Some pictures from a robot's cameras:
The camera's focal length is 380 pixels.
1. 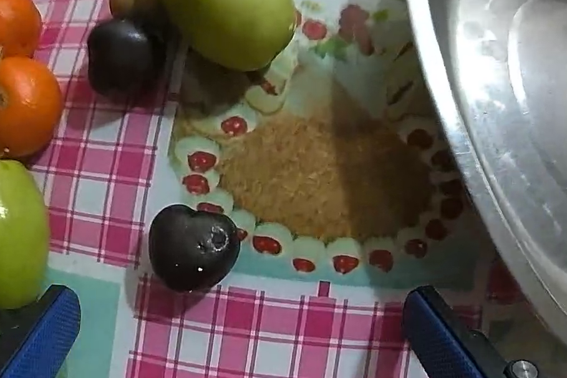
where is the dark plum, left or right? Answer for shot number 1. left
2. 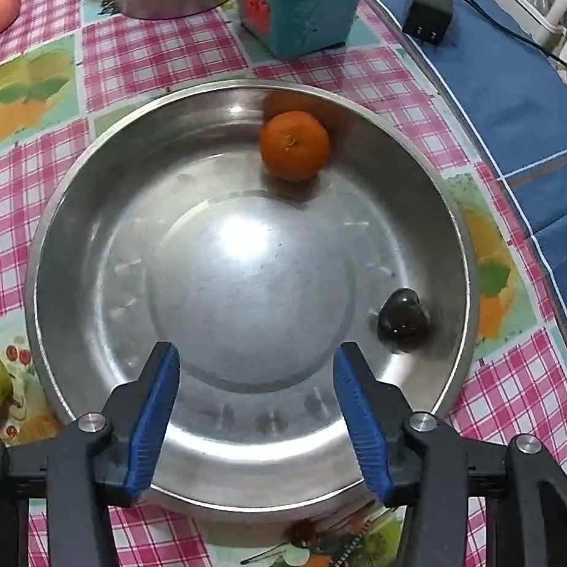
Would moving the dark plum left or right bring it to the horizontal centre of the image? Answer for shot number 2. left
